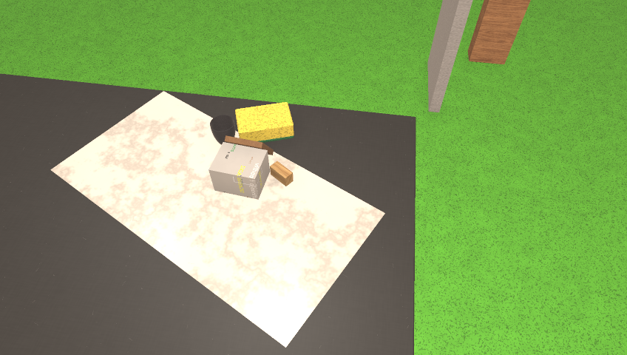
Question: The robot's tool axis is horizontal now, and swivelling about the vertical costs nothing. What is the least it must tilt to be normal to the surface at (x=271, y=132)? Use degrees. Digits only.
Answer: 1

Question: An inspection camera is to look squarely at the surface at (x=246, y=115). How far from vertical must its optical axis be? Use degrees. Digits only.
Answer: 0

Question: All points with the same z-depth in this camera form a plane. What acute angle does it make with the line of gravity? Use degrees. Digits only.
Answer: 51

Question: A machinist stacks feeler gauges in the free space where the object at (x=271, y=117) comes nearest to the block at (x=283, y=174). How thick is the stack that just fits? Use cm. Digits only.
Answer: 7.9

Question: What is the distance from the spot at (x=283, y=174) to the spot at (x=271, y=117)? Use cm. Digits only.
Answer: 14.6

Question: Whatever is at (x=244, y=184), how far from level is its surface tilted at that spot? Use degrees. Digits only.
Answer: 90

